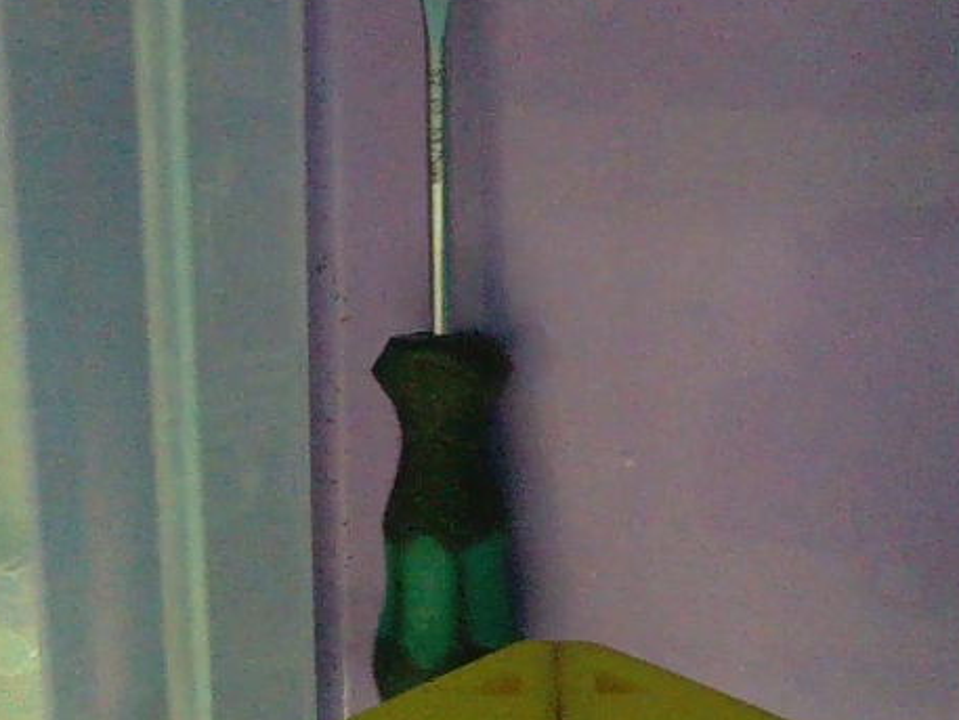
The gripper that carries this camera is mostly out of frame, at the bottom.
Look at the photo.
Estimate the left/right move needed to align the gripper with the screwdriver. Roughly is fine.

Lining my fingers up with the screwdriver takes a sideways move of 2 centimetres left.

How far does the hand need to go straight ahead to be even with the screwdriver? Roughly is fine.

The approach-axis offset between the TCP and the screwdriver is 7 centimetres.

